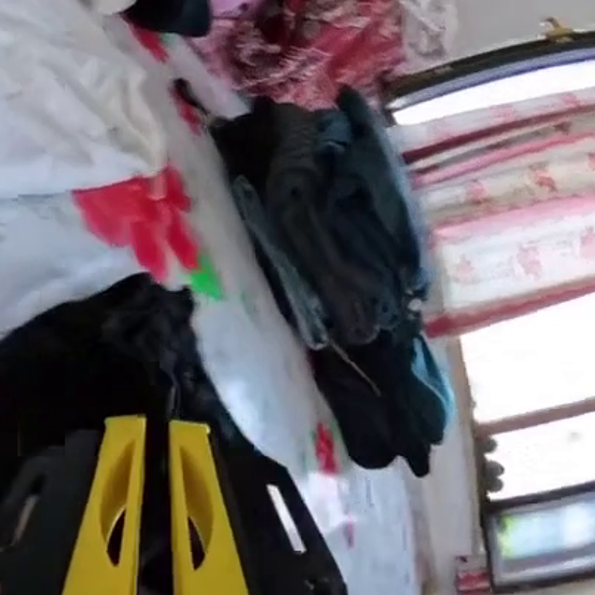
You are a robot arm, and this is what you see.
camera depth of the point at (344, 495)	686 mm
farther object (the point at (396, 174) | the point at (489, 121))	the point at (489, 121)
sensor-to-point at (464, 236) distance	1811 mm
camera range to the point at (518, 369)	2027 mm
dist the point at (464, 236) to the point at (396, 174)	1444 mm
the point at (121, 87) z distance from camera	324 mm
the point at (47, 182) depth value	212 mm
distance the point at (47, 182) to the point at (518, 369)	2249 mm
